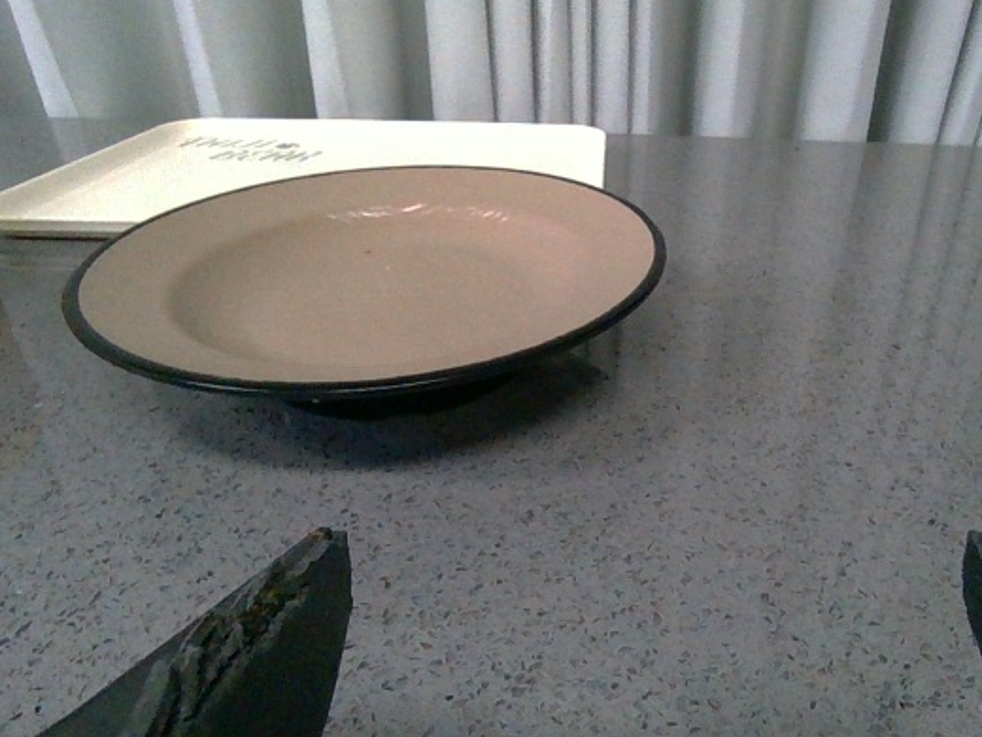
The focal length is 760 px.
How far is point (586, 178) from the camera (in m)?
0.54
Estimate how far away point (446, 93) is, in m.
0.69
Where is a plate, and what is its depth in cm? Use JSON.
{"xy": [374, 269], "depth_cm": 35.4}
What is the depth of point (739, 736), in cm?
16.7
